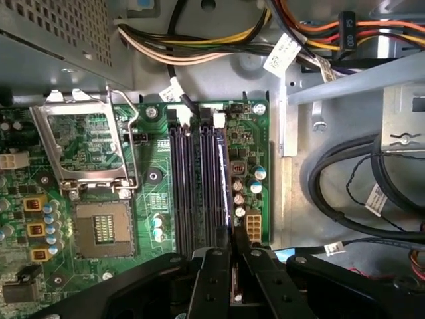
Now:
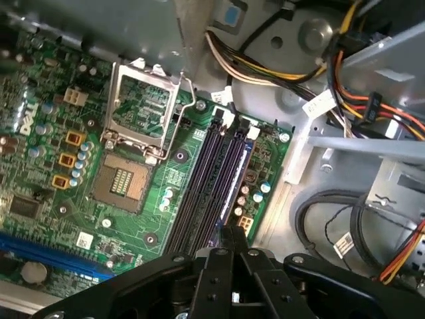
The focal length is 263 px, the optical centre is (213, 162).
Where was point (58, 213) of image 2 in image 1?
[55, 285]
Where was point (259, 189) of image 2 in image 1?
[255, 178]
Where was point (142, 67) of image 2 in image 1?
[61, 99]
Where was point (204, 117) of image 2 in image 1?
[162, 124]
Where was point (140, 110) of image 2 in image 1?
[90, 145]
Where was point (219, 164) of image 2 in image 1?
[199, 168]
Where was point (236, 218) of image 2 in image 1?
[241, 219]
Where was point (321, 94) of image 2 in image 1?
[279, 42]
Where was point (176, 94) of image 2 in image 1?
[112, 113]
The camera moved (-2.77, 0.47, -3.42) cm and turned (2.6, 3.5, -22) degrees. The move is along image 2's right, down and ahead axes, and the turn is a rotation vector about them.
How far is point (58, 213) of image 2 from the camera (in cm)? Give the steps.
Match in image 1: (55, 285)
Lens distortion: small
Corrected for the turn = (55, 285) rotated by (-2.6, -3.5, 22) degrees = (-10, 229)
Parallax in x = -10 − 58 = -68 px
Pixels from centre = -10 − 213 = -223 px
Depth = (focal length × move right − pixels from centre × move ahead) / parallax = (263 × (-2.77) − (-223) × (-3.42)) / (-68) = (-728.51 − 762.66) / (-68) = -1491.17 / (-68) = 21.9 cm
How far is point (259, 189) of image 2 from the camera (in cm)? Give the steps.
Match in image 1: (255, 178)
Lens distortion: small
Corrected for the turn = (255, 178) rotated by (-2.6, -3.5, 22) degrees = (228, 201)
Parallax in x = 228 − 259 = -31 px
Pixels from centre = 228 − 213 = 15 px
Depth = (focal length × move right − pixels from centre × move ahead) / parallax = (263 × (-2.77) − 15 × (-3.42)) / (-31) = (-728.51 − (-51.3)) / (-31) = -677.21 / (-31) = 21.8 cm
